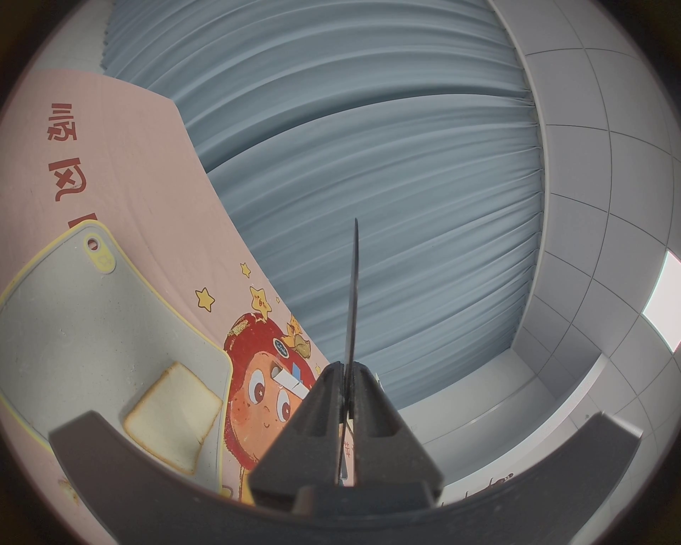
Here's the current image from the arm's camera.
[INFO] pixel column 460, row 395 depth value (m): 1.99
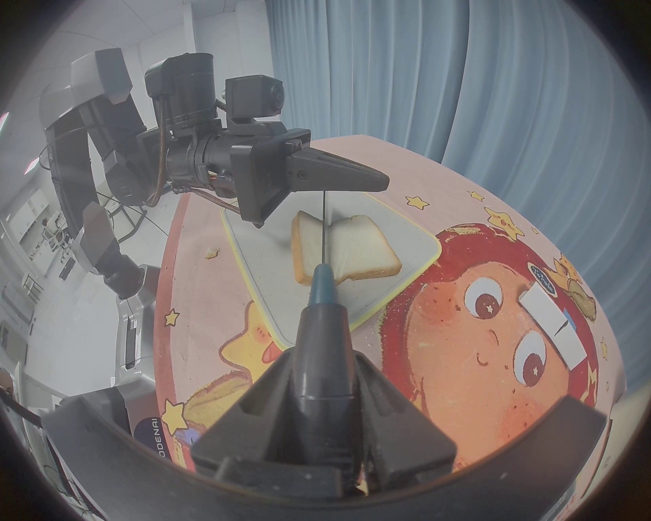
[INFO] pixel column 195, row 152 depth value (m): 0.11
